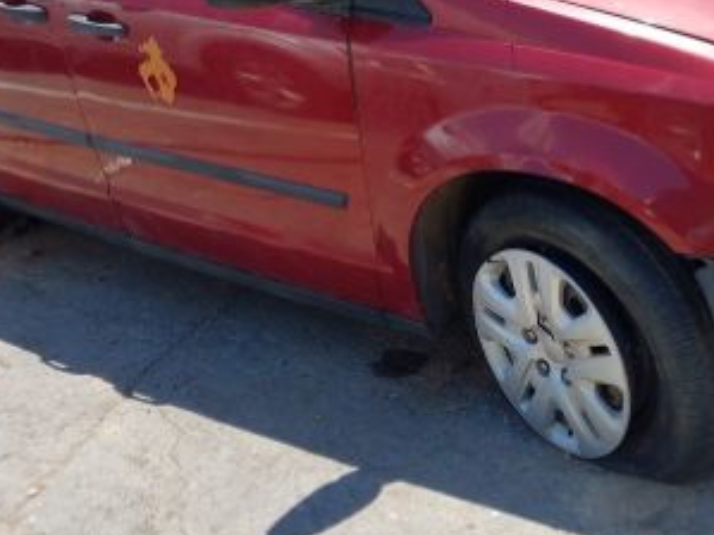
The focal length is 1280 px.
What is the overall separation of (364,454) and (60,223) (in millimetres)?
1718

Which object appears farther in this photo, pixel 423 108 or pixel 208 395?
pixel 208 395

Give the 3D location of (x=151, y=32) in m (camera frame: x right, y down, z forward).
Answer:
(-0.57, -0.65, 3.59)

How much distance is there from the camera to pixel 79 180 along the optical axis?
430 centimetres

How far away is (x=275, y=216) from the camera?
142 inches

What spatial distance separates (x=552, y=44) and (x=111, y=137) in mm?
1754

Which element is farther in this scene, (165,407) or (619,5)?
(165,407)

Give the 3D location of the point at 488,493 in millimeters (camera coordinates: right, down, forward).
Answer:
(325, 553, 3205)

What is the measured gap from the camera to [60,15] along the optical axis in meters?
3.89

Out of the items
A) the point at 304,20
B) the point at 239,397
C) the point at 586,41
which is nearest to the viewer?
the point at 586,41

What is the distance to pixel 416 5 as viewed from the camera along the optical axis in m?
2.94

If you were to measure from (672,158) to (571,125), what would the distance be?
243mm

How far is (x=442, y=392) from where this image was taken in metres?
3.66

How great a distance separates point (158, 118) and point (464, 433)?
1257 millimetres

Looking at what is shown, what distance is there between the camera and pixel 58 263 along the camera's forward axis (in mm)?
5168

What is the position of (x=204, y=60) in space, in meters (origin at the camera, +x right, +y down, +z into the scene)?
(-0.41, -0.56, 3.48)

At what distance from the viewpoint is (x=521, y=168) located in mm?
2828

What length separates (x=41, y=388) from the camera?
13.8ft

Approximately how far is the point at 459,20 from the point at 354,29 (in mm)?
320

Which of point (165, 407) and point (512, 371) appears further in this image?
point (165, 407)

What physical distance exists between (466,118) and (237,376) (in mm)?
1419

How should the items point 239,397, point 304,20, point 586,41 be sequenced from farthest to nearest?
1. point 239,397
2. point 304,20
3. point 586,41

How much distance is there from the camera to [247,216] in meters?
3.70
